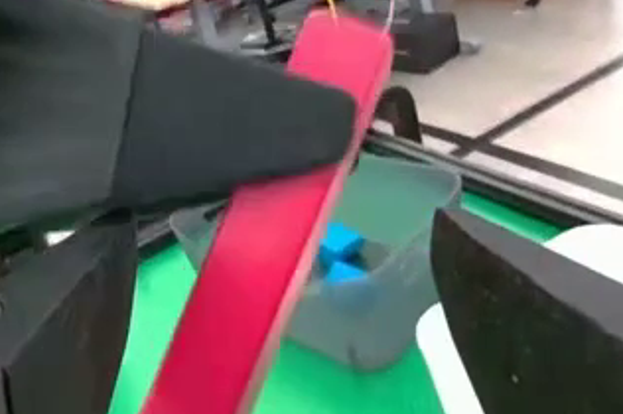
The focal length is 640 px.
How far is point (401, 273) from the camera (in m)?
0.40
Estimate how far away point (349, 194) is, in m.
0.53
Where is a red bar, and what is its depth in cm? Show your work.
Location: (265, 257)
Edges: (222, 220), (313, 258)
Size in pixels = sqrt((313 - 222)^2 + (258 - 220)^2) = 99 px
Actual size: about 1.6 cm
Distance from the camera = focal length * actual size / size in pixels = 640 * 1.6 / 99 = 10.3 cm
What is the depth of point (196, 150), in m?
0.10
